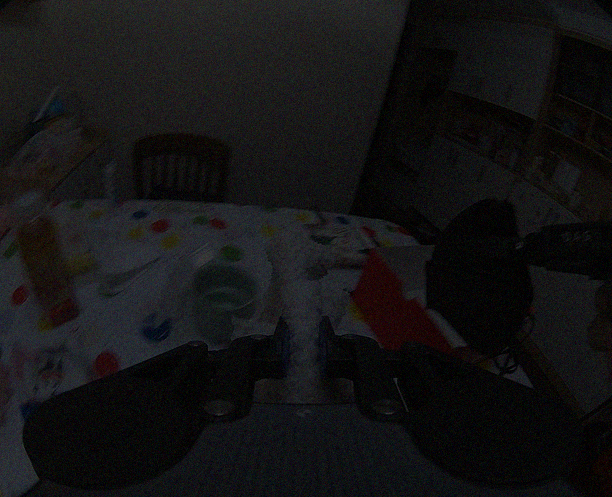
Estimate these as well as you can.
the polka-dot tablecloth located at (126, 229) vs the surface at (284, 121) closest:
The polka-dot tablecloth located at (126, 229)
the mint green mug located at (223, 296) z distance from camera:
39 cm
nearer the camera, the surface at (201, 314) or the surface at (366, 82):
The surface at (201, 314)
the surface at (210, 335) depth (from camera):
35 cm
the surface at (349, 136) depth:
136 cm
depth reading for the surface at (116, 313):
34 cm
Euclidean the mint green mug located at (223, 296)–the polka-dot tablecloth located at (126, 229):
30 cm
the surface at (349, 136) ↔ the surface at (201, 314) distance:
128 cm
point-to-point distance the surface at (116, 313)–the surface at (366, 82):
139 cm
